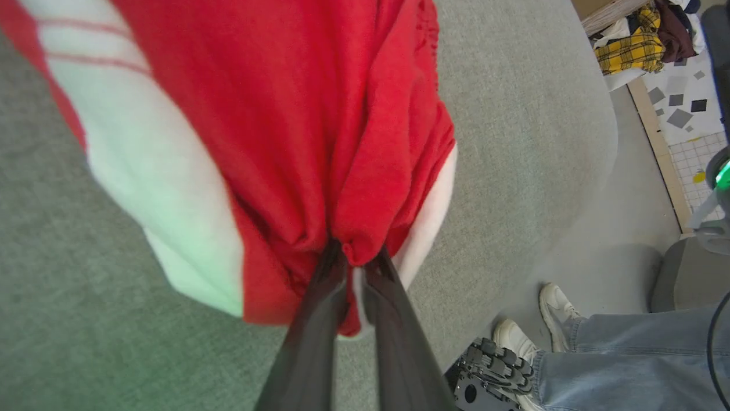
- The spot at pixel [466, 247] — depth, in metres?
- 0.171 m
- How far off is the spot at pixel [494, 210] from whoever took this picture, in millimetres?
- 187 mm
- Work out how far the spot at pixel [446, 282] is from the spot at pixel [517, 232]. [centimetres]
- 7.8 cm
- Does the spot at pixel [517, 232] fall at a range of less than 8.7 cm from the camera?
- no
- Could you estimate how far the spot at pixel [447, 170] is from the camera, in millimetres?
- 115 mm
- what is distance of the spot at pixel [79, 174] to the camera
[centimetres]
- 7.8 cm
